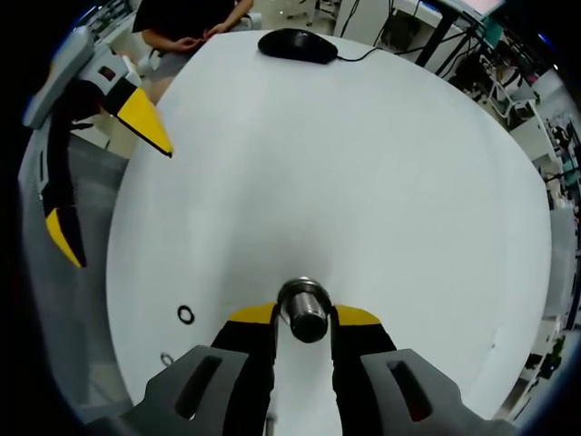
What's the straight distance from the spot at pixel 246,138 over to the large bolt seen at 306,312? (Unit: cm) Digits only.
15.8

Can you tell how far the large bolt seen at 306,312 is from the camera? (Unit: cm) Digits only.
8.7

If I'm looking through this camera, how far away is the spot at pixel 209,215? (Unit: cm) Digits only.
15.5

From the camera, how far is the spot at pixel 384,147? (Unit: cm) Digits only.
17.4

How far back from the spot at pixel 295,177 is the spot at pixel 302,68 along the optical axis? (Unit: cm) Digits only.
2.5

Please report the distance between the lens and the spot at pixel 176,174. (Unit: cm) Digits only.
16.0

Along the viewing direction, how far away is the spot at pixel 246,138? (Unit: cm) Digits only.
16.8

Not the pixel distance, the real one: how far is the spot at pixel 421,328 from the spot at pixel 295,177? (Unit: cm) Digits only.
19.9

